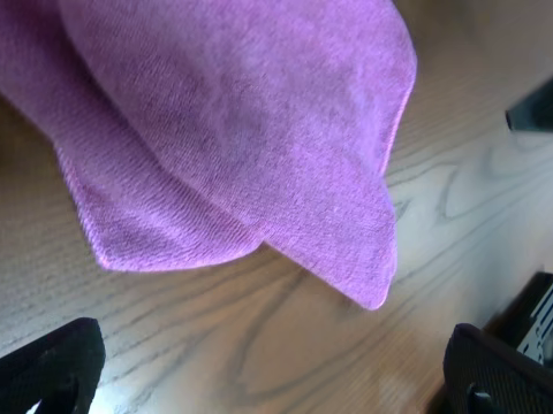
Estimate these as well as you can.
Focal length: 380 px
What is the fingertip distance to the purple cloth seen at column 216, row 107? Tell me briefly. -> 0.114 metres, roughly.
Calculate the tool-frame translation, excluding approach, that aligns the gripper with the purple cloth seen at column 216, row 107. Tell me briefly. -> Move the gripper 0.025 metres left and 0.038 metres up.
